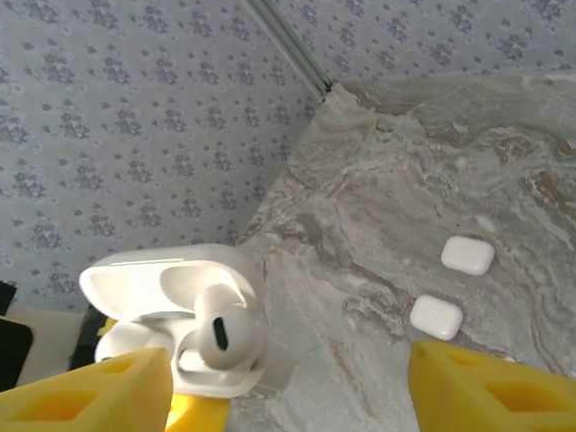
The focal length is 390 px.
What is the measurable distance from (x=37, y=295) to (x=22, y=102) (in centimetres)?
30.7

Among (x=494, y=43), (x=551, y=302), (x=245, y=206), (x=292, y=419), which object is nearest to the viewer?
(x=551, y=302)

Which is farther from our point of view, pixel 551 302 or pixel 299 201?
pixel 299 201

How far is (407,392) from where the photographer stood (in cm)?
46.5

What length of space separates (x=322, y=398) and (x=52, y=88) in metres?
0.60

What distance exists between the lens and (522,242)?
473 millimetres

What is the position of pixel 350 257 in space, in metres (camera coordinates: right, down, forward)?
(0.098, 0.064, 0.614)

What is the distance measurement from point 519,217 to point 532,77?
9.46 inches

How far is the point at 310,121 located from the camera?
3.105 feet

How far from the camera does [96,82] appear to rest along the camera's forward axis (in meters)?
0.63

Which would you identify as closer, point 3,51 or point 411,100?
point 3,51

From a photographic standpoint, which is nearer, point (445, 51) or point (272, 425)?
point (272, 425)

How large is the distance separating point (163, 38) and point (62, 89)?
193 millimetres

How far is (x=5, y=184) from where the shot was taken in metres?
0.58

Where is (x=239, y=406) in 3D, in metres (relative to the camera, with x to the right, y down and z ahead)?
(-0.074, 0.290, 0.597)

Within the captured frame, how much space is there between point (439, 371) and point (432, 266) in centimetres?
48.0

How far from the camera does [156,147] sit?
0.72 m

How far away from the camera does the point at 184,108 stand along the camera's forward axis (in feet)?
2.42

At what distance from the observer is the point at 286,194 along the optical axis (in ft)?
2.58

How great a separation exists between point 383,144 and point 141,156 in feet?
1.42

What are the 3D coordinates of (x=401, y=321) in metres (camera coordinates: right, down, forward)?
(0.148, 0.138, 0.514)

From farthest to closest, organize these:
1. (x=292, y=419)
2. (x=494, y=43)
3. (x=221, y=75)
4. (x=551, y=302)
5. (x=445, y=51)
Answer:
(x=221, y=75)
(x=445, y=51)
(x=494, y=43)
(x=292, y=419)
(x=551, y=302)

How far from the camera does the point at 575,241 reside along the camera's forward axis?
43.9 cm
